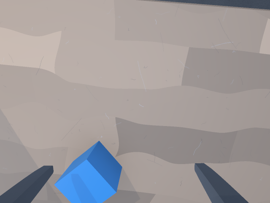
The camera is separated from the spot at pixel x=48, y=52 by 16.0 cm.
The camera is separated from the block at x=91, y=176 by 13.7 cm.
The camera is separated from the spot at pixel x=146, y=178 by 17.7 cm.
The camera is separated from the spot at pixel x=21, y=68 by 16.4 cm.
